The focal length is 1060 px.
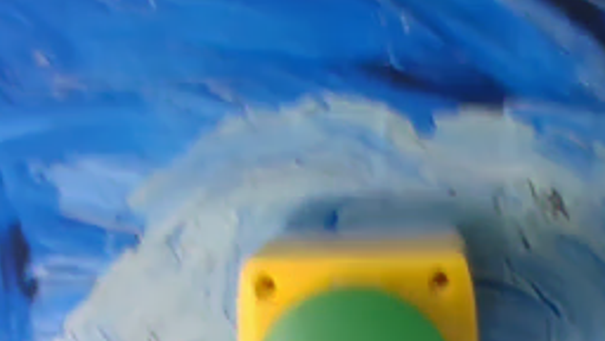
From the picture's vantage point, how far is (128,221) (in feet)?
1.245

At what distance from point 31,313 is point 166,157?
7.3cm

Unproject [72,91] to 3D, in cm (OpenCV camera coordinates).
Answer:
(-8.0, -2.8, 37.8)

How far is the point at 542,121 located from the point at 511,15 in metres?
0.038

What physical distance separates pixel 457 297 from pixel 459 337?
11 millimetres

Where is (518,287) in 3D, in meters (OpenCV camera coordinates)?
(0.075, 0.040, 0.365)

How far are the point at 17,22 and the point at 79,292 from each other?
96 millimetres

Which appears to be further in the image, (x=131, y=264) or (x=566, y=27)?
(x=131, y=264)

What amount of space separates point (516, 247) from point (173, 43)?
13.7 cm

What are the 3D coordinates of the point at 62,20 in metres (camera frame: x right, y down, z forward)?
(-0.083, -0.052, 0.376)

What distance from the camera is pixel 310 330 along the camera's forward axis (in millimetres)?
289

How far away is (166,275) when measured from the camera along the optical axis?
380 millimetres

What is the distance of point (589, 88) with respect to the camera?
14.01 inches

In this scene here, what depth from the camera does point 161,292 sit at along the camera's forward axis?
380mm

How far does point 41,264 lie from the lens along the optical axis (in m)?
0.385

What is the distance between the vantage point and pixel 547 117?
35.8 cm

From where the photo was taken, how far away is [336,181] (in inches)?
14.54

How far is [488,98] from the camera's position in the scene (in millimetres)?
360

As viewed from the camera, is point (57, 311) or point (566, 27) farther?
point (57, 311)
